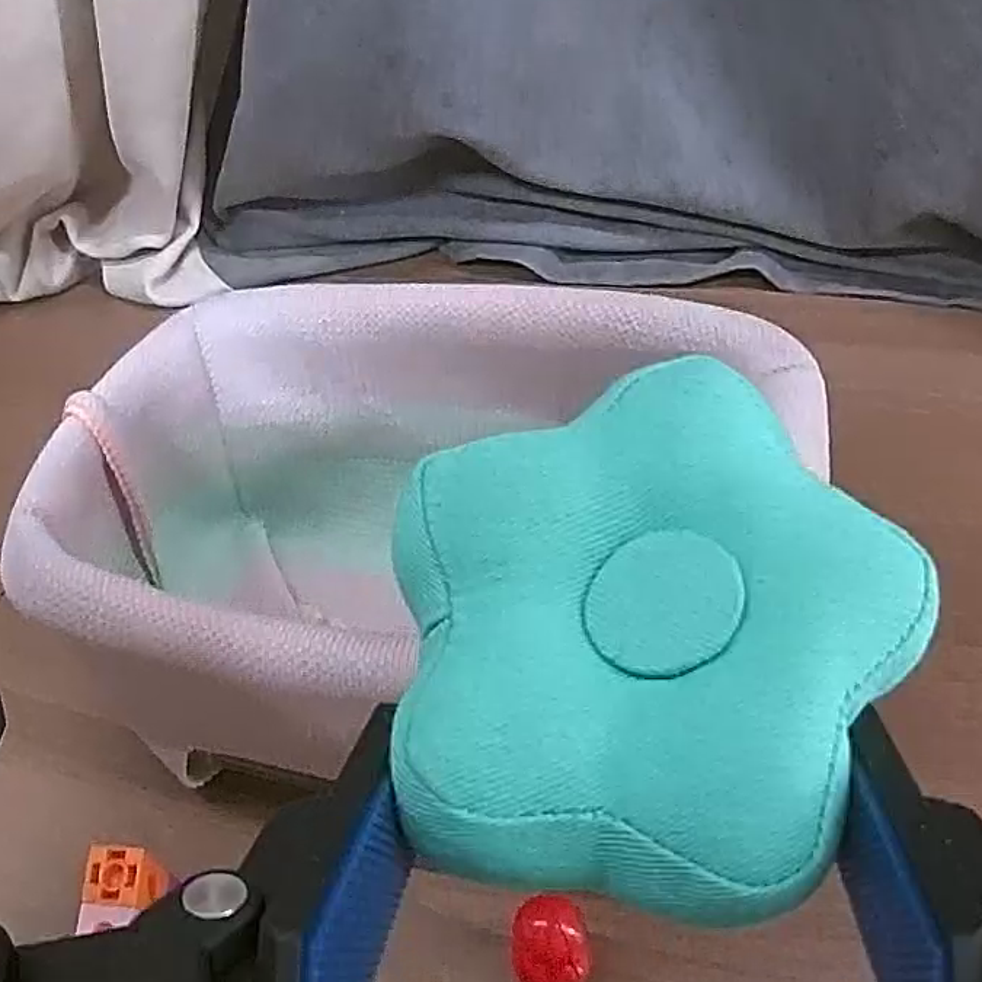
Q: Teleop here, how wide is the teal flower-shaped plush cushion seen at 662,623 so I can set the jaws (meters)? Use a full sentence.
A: The teal flower-shaped plush cushion seen at 662,623 is roughly 0.066m across.
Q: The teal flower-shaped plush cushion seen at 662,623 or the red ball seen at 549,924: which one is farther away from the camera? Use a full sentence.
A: Looking at the teal flower-shaped plush cushion seen at 662,623 and the red ball seen at 549,924, the one further back is the red ball.
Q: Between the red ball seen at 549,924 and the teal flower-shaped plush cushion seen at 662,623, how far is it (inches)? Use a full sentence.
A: The 3D distance between the teal flower-shaped plush cushion seen at 662,623 and the red ball seen at 549,924 comes to 5.9in.
